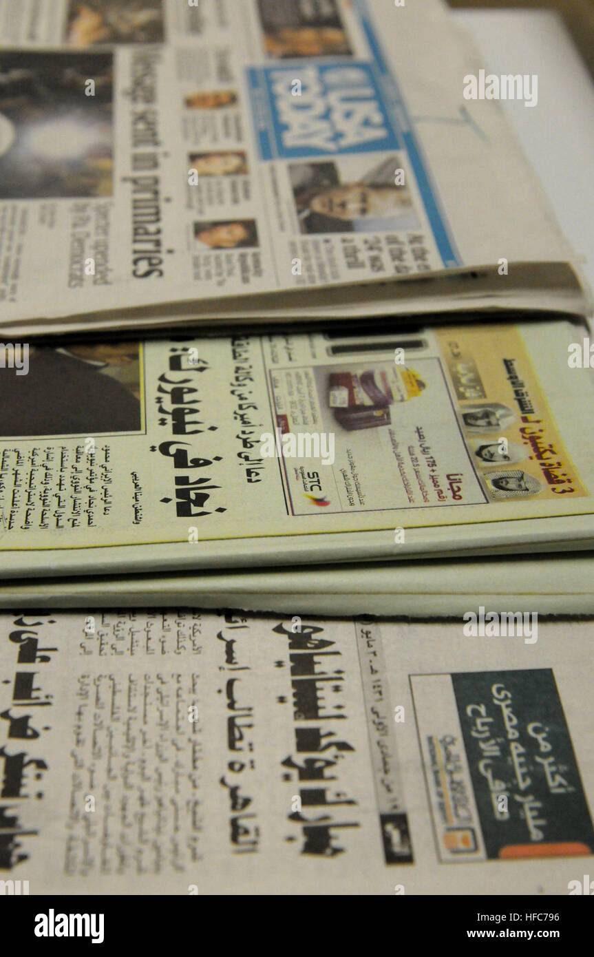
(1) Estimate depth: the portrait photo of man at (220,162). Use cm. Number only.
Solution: 53.6
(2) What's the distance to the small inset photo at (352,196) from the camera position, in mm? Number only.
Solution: 519
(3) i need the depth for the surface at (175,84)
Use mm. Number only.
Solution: 572
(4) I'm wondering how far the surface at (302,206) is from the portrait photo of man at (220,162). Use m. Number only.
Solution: 0.045
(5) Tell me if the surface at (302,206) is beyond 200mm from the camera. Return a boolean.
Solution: True
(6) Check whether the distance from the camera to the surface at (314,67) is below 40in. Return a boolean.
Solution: True
